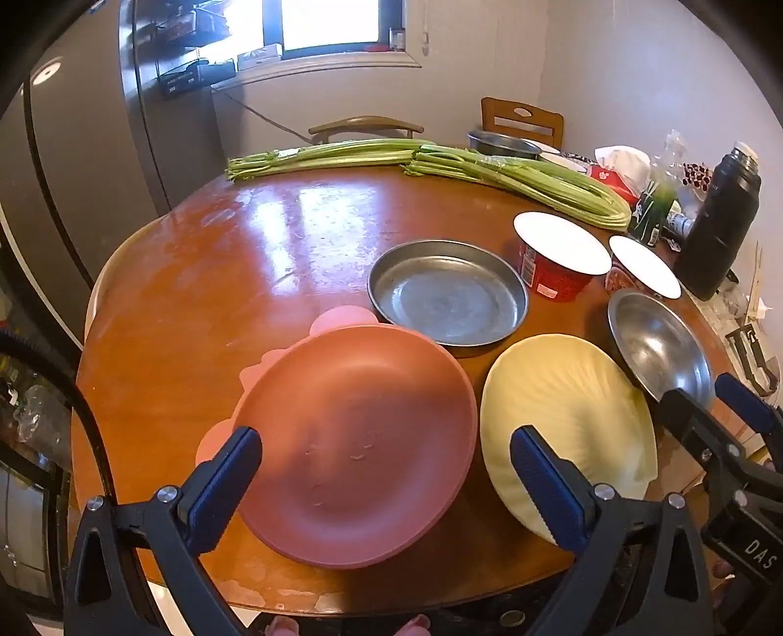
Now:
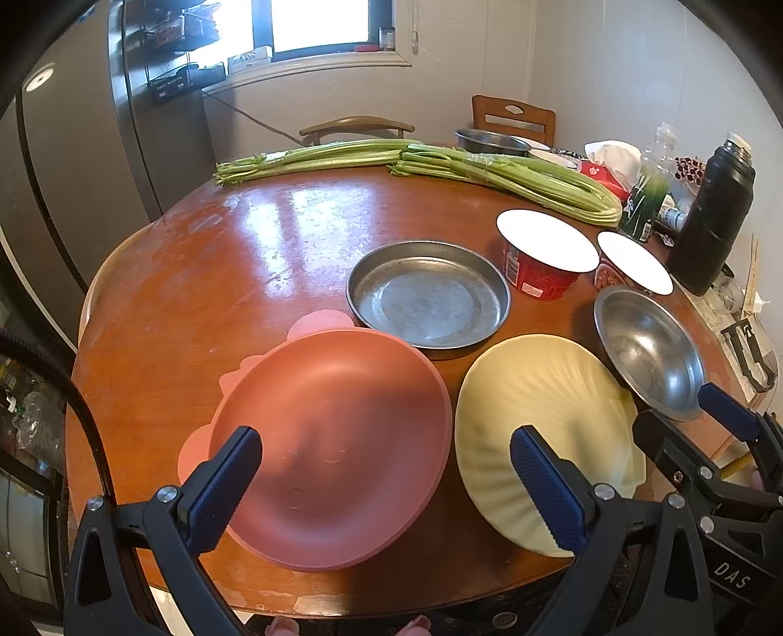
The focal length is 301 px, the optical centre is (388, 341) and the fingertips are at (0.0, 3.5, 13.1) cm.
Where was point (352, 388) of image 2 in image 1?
[377, 383]
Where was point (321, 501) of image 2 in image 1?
[345, 497]
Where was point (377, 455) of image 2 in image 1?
[402, 450]
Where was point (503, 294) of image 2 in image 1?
[521, 295]
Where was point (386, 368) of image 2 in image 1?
[411, 364]
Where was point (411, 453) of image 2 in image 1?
[437, 448]
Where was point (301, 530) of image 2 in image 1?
[326, 527]
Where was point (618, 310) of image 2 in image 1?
[629, 313]
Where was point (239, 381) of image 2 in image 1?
[261, 375]
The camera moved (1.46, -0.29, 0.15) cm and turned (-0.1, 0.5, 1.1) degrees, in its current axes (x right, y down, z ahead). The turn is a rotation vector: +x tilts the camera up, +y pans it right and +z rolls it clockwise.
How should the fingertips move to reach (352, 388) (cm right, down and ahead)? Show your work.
Same point in image 1: (377, 383)
Lens distortion: small
Corrected for the turn = (377, 383) rotated by (0.1, -0.5, -1.1) degrees = (375, 383)
Disparity in x = 375 − 352 = 23 px
Pixels from centre = 375 − 388 = -13 px
Depth = (focal length × move right − pixels from centre × move ahead) / disparity = (301 × 1.46 − (-13) × 0.15) / 23 = (439.46 − (-1.95)) / 23 = 441.41 / 23 = 19.2 cm
Right of the camera = (x − centre x) × depth / focal length = (352 − 388) × 19.2 / 301 = -2.3 cm
Down from the camera = (y − centre y) × depth / focal length = (388 − 341) × 19.2 / 301 = 3.0 cm
From the fingertips = (right, down, depth) − fingertips = (-2.3, 3.0, 19.2) − (0.0, 3.5, 13.1) = (-2.3, -0.5, 6.1) cm
If I closed now, would that point be between the fingertips? no
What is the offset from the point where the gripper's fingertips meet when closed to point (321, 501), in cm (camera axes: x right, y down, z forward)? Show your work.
Same point in image 1: (345, 497)
Lens distortion: too large to triangulate
Depth ≈ 15.1 cm
Right of the camera ≈ -3.8 cm
Down from the camera ≈ 9.1 cm
From the fingertips = (right, down, depth) − fingertips = (-3.8, 9.1, 15.1) − (0.0, 3.5, 13.1) = (-3.8, 5.6, 2.0) cm
If I closed now, would that point be between the fingertips? no
